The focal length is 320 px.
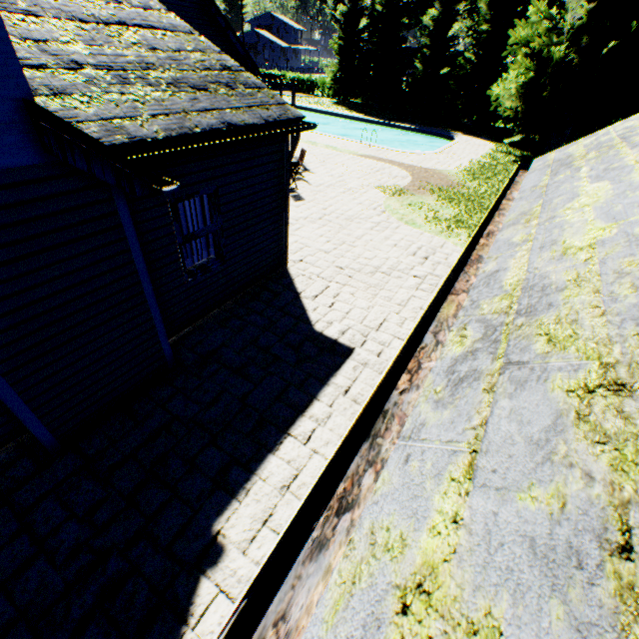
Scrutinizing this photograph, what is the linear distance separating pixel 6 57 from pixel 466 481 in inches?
170

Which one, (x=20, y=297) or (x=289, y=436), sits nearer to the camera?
(x=20, y=297)

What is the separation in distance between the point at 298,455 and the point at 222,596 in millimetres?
1746

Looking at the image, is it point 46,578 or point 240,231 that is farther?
point 240,231

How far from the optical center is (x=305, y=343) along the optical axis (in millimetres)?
6453

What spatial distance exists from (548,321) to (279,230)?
23.3 ft

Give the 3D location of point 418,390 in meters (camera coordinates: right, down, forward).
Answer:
(0.51, 0.37, 1.65)

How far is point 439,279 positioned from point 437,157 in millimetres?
15214

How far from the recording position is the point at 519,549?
716 mm

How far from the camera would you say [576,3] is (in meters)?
18.6

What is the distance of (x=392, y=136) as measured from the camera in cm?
2936

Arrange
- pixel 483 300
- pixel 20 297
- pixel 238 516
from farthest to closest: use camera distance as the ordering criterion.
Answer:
pixel 238 516 → pixel 20 297 → pixel 483 300

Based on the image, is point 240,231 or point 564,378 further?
point 240,231

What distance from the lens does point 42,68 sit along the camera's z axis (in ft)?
11.9

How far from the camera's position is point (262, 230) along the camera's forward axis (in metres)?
7.27

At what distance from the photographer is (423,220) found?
12.0 meters

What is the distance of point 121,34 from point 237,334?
4870 mm

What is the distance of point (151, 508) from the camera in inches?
157

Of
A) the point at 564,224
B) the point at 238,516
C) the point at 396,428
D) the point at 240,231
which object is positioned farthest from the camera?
the point at 240,231

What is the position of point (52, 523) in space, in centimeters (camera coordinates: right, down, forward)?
(-317, 242, 379)

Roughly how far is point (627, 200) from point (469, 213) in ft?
39.9

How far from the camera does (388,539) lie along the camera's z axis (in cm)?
88

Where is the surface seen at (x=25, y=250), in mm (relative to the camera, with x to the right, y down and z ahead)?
(-2977, -702, 3234)
